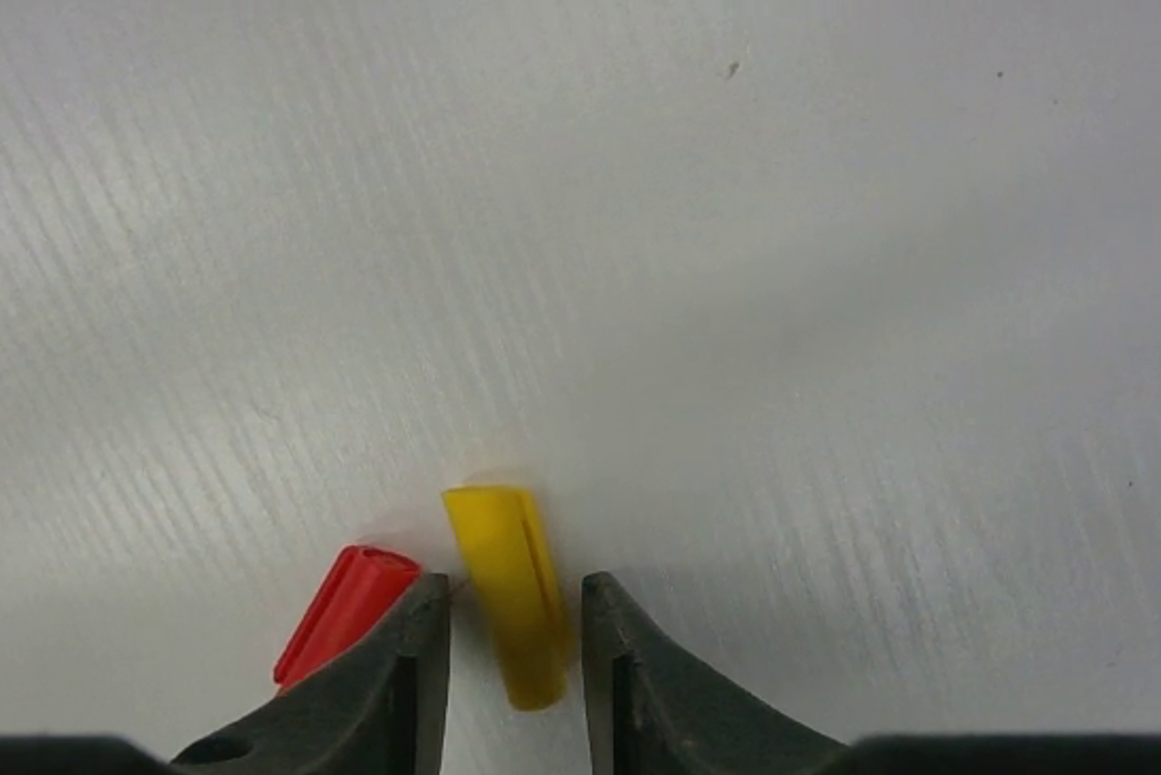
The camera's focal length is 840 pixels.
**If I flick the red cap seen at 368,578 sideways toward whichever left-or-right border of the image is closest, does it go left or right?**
left

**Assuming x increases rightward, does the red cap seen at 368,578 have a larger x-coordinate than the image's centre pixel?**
no

